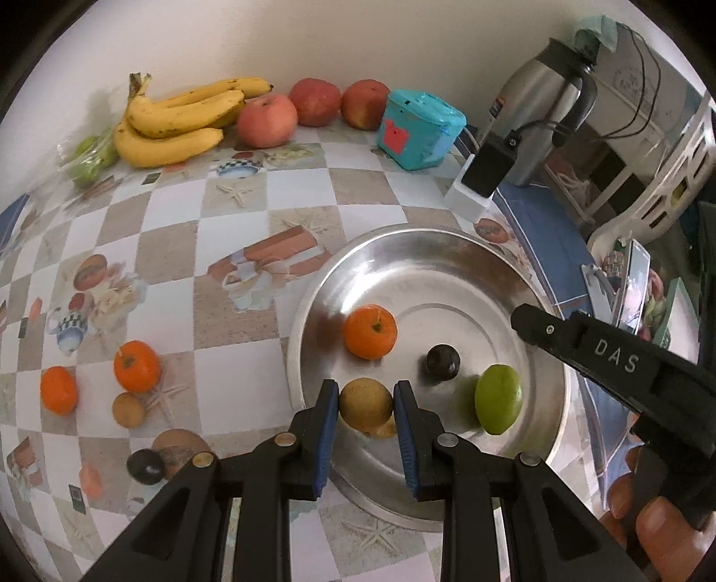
### Is it the spot at (365, 466) or the spot at (196, 522) that's farther from the camera?
the spot at (365, 466)

### Compare the depth of the brown round fruit at (366, 410) and the worktop at (251, 210); which is closer to the camera?
the brown round fruit

### What is the distance between the camera and the dark plum-like fruit at (442, 363)?
18.4 cm

### depth of the black charger at (487, 168)
23.3 cm

### Can you measure the teal box at (418, 130) to the dark plum-like fruit at (442, 363)?
24.1 cm

### Where along the depth axis is the steel bowl at (447, 250), counting from the camera?
22.8 cm

### Where along the depth axis is the green fruit at (498, 398), counting from the camera?
17.1 cm

